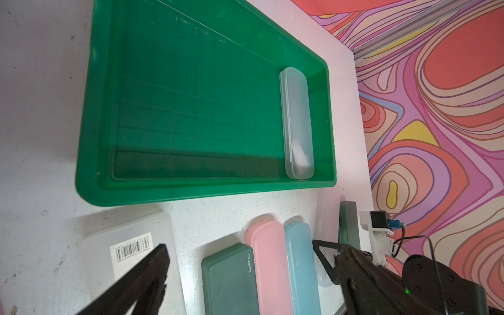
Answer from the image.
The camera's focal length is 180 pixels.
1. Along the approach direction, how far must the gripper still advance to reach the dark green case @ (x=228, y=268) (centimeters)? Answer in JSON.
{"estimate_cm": 7.7}
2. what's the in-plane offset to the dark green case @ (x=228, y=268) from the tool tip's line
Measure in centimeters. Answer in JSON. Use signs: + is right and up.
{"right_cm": -3.1, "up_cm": -13.5}
